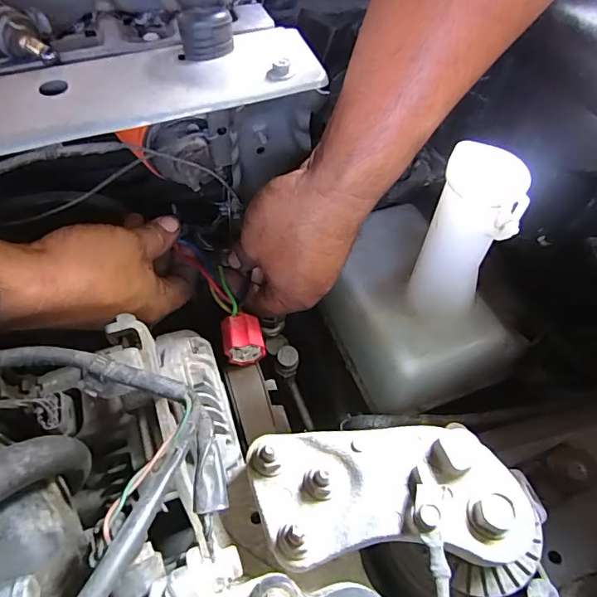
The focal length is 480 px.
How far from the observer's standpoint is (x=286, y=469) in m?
0.258

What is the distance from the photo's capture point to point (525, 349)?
39.6cm

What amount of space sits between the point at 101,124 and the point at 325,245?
0.476 feet

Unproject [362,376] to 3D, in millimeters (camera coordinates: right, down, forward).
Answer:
(53, 65, 396)

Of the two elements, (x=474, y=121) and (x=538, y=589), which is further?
(x=474, y=121)

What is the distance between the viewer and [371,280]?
1.234ft

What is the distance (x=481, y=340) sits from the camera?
34.5 cm

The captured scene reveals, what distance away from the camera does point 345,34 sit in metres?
0.343

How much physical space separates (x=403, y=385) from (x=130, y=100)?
25.2 cm

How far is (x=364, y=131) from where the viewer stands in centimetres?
26.5

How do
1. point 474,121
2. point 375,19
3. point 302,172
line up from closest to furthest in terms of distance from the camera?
point 375,19 → point 302,172 → point 474,121

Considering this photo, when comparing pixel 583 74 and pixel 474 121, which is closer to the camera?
pixel 583 74

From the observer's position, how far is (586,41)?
0.834 feet

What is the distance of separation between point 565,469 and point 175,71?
35.0 cm

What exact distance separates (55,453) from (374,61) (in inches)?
9.88

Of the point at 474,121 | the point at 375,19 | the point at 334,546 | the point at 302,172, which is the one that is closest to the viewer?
the point at 334,546

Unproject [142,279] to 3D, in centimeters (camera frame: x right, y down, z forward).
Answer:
(-10.7, -1.3, 32.8)

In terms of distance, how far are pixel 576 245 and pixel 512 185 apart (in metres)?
0.148

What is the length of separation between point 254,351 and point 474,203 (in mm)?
177

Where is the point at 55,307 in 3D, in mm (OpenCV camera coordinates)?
(-145, 5, 285)

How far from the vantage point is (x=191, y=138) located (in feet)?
1.267

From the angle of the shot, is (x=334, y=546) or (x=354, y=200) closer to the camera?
(x=334, y=546)

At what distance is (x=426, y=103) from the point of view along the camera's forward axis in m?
0.257
